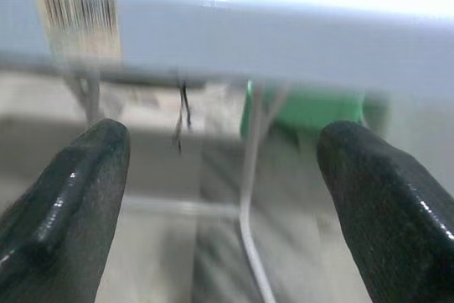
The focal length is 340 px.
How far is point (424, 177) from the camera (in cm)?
6.5
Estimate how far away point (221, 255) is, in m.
0.856
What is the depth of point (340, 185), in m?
0.087
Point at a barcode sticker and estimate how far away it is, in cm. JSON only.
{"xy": [79, 9], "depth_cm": 13.7}
